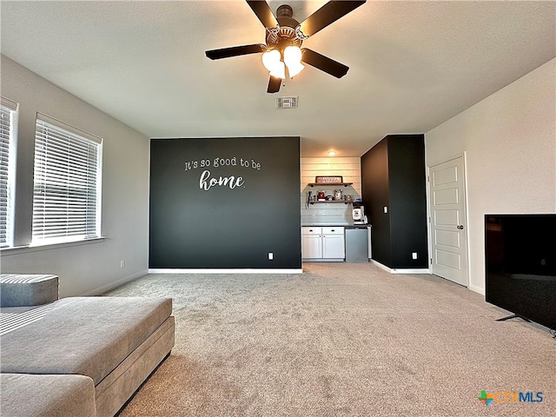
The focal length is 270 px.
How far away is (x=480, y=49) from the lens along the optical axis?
249 cm

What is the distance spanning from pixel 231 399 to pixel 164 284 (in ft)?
10.5

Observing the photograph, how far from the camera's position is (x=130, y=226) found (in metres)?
4.69

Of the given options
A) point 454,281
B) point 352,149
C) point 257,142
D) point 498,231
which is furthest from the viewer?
point 352,149

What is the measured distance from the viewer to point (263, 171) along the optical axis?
527 cm

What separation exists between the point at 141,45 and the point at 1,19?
0.97m

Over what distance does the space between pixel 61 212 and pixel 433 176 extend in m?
5.82

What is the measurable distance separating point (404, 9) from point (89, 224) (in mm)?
4390

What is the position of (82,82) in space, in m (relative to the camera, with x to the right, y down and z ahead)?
(-2.27, -1.46, 3.09)

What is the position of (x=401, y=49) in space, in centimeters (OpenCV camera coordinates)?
(115, -148, 248)

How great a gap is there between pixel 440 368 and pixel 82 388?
2161 mm

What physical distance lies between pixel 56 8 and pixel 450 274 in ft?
19.0

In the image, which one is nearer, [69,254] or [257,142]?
[69,254]

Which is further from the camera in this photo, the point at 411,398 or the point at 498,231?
the point at 498,231

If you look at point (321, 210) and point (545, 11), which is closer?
point (545, 11)

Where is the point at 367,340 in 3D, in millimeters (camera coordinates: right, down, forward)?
(789, 1162, 2336)

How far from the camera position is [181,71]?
285 cm

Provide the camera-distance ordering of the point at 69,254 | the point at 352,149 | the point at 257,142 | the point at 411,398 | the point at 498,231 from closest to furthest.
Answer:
the point at 411,398
the point at 498,231
the point at 69,254
the point at 257,142
the point at 352,149

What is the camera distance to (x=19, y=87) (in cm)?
272

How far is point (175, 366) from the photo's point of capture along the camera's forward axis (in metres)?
1.95

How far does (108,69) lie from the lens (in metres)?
2.79

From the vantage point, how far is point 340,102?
3637mm

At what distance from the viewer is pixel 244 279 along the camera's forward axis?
4688mm
